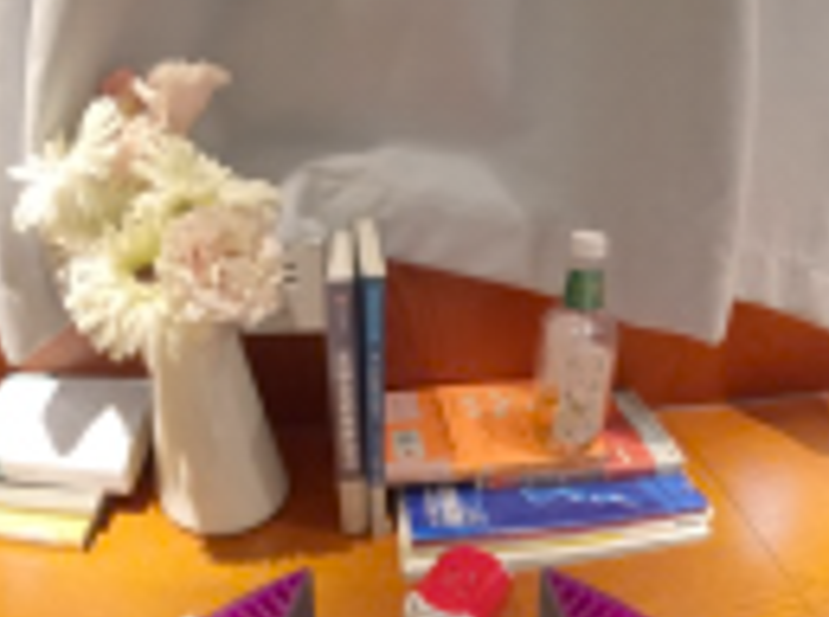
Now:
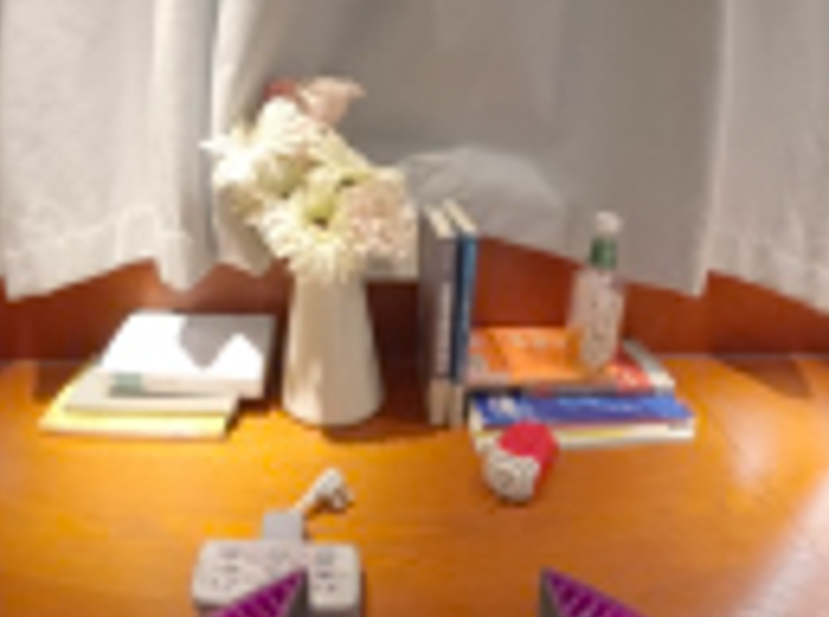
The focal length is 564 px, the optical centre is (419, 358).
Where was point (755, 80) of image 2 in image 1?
[778, 46]
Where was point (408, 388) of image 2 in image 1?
[319, 478]
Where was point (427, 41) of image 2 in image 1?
[328, 4]
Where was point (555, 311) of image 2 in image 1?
[521, 365]
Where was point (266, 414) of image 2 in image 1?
[143, 512]
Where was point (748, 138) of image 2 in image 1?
[774, 121]
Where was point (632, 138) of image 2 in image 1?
[622, 121]
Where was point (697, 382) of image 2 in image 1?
[711, 445]
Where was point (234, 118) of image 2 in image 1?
[51, 132]
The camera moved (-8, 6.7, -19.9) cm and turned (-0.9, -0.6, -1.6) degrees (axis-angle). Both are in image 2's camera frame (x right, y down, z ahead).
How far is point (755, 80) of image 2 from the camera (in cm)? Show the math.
In image 1: (778, 46)
Lens distortion: too large to triangulate
Depth ≈ 64.5 cm
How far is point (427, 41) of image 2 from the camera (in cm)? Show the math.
In image 1: (328, 4)
Lens distortion: too large to triangulate
Depth ≈ 63.6 cm
